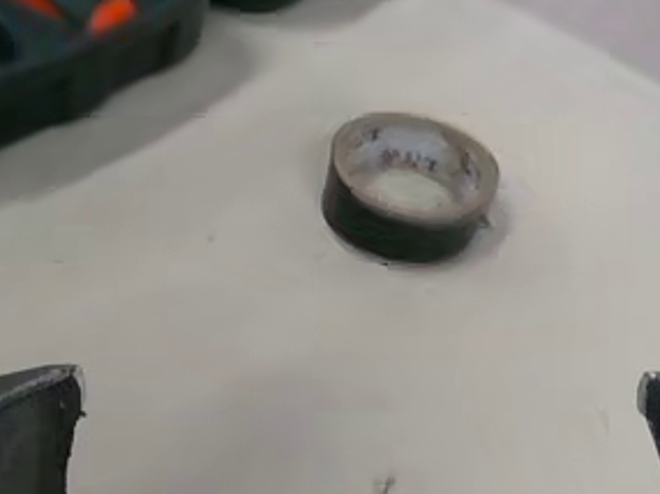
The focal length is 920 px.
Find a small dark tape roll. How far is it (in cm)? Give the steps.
Position in the image: (384, 144)
Edge pixels: (329, 173), (490, 205)
Apparent size = √((490 - 329)² + (205 - 173)²) = 164 px
Actual size ≈ 4.6 cm
Distance from the camera = focal length × actual size / apparent size = 920 × 4.6 / 164 = 25.8 cm
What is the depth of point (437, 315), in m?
0.239
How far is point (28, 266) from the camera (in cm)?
22.3
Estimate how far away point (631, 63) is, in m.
0.354
